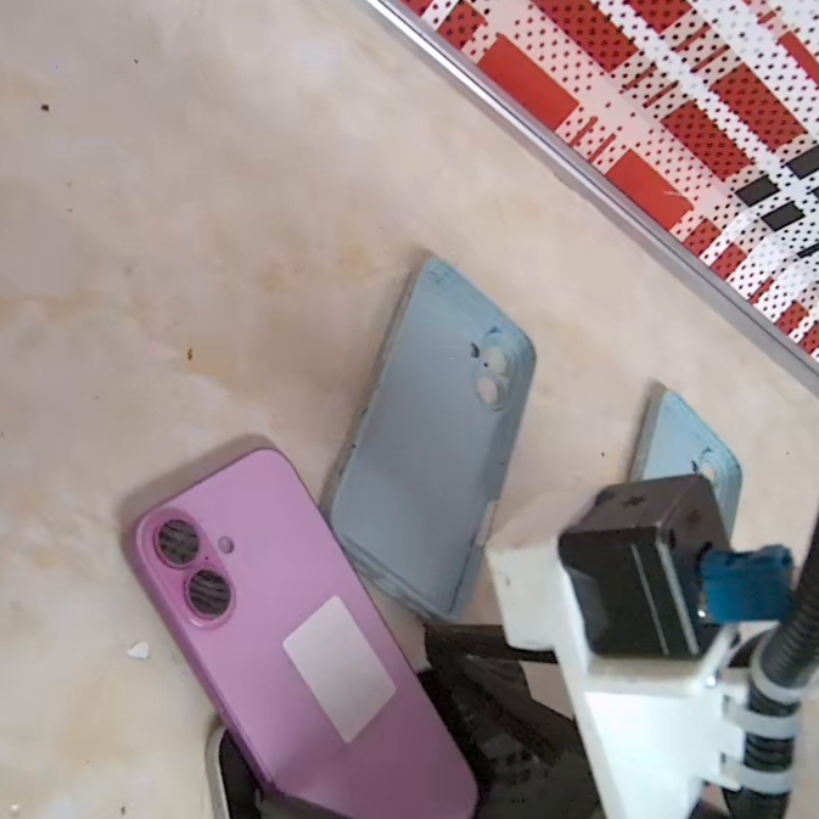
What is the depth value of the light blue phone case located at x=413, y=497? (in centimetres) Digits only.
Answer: 34.2
